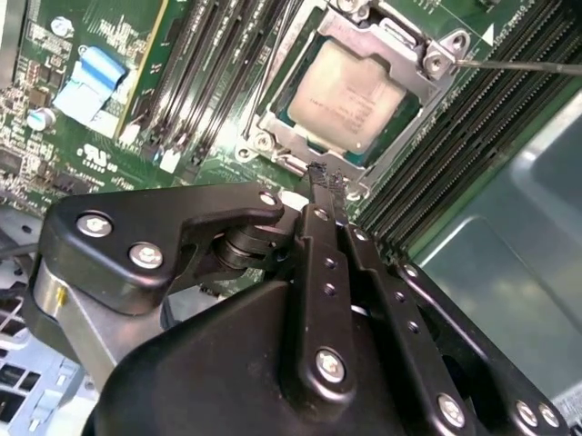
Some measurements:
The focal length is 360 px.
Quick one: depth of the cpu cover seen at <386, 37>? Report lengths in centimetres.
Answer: ~14.8 centimetres
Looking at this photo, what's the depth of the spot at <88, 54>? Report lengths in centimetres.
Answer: ~15.2 centimetres
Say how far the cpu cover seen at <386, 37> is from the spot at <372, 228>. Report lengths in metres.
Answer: ~0.097 metres
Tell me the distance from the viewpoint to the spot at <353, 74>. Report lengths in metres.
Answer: ~0.155 metres
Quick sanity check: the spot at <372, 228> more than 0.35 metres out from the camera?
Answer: no
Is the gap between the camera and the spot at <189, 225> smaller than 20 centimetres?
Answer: yes
